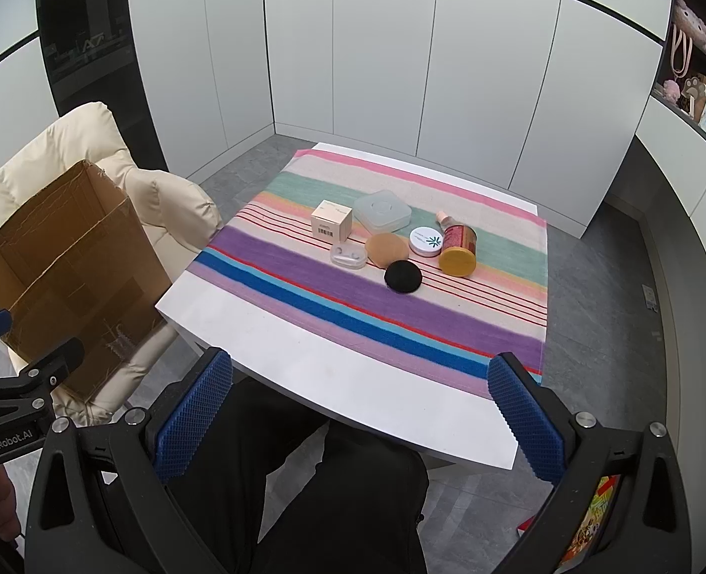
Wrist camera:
is the camera less than 60 centimeters away from the tan sponge seen at (x=385, y=250)
(yes/no)
Yes.
I'm trying to figure out if the white round tin seen at (x=426, y=241) or the white table seen at (x=356, y=389) is closer to the camera. Which?
The white table.
What distance separates the striped cloth seen at (x=481, y=319) from the camera, in centimeters? Roughly is fine.
41 centimeters.
From where this photo was taken, how far away is the black sponge seen at (x=402, y=276), in centimeters? Roughly is fine.
44 centimeters.
Let me know the depth of the yellow cap seen at (x=457, y=253). Give it in centimeters. Roughly is fine.
42 centimeters.
How far is the white carton seen at (x=332, y=220) from me, looking through this camera, in centimeters? Roughly is fine.
45 centimeters.
Straight-line distance, the spot at pixel (x=278, y=162) to the black sponge seen at (x=402, y=276), in centimeters? Roughly is fine.
129 centimeters.
How far are the striped cloth seen at (x=481, y=319) and the yellow cap seen at (x=457, y=253) from each other, in centimeters? Roughly is fine.
10 centimeters.
